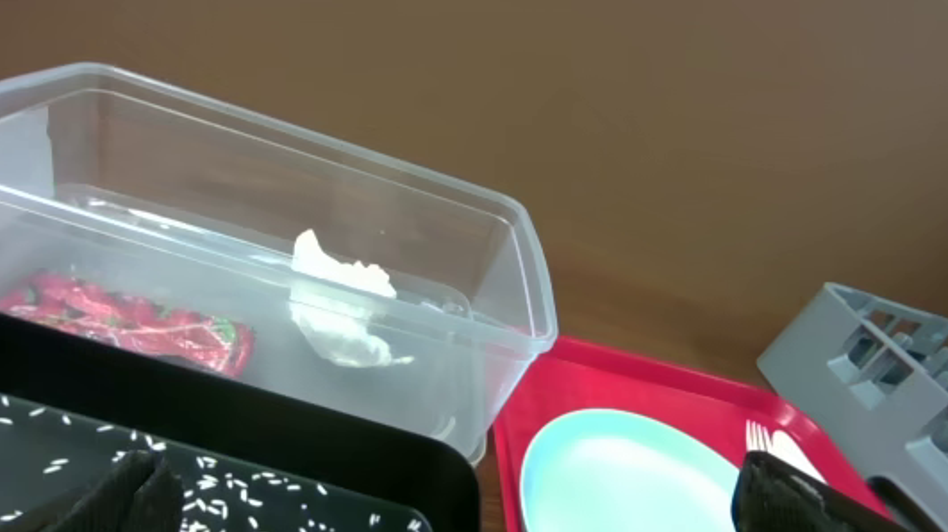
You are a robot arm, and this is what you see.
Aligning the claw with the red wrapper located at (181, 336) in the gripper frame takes 15.4 cm left and 9.9 cm down.
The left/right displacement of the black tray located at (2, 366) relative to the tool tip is 21.3 cm left.
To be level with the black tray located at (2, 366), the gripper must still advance 15.1 cm.
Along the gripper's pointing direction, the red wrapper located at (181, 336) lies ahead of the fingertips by 20.2 cm.
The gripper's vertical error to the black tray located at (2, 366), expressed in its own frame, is 8.4 cm down.
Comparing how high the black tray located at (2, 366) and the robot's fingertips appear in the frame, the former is higher.
